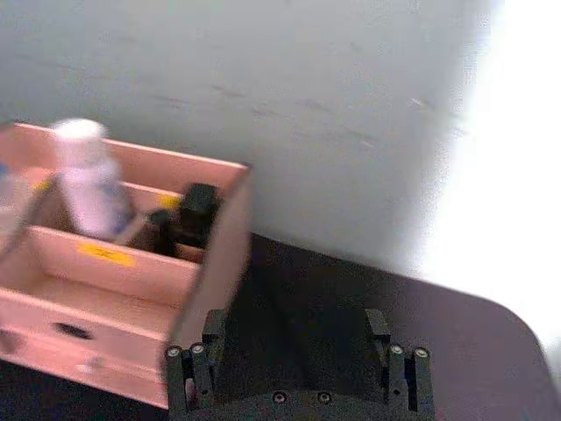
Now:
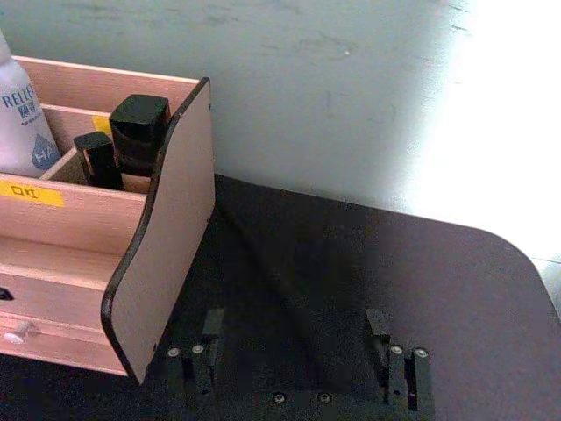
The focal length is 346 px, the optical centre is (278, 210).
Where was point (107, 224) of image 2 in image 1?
[164, 283]
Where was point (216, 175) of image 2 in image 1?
[252, 237]
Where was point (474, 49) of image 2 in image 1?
[474, 149]
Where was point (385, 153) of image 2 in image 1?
[399, 225]
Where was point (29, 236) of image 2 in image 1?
[101, 285]
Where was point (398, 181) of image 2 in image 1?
[410, 250]
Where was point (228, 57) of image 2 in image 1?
[267, 141]
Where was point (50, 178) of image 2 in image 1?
[124, 244]
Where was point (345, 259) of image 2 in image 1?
[358, 320]
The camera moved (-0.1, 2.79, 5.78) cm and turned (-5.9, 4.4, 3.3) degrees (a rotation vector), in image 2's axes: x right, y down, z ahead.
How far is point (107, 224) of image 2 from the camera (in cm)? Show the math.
In image 1: (164, 283)
Lens distortion: small
Without the rotation = (164, 283) rotated by (5.9, -4.4, -3.3) degrees = (139, 255)
Shift in x = 139 − 107 = 32 px
Pixels from centre = 139 − 278 = -139 px
Depth = (focal length × move right − pixels from centre × move ahead) ÷ shift = (346 × (-0.1) − (-139) × 5.78) ÷ 32 = (-34.6 − (-803.42)) ÷ 32 = 768.82 ÷ 32 = 24.0 cm
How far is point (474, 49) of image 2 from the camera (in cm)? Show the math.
In image 1: (474, 149)
Lens distortion: small
Without the rotation = (474, 149) rotated by (5.9, -4.4, -3.3) degrees = (440, 104)
Shift in y = 104 − 49 = 55 px
Pixels from centre = 104 − 210 = -106 px
Depth = (focal length × move down − pixels from centre × move ahead) ÷ shift = (346 × 2.79 − (-106) × 5.78) ÷ 55 = (965.34 − (-612.68)) ÷ 55 = 1578.02 ÷ 55 = 28.7 cm
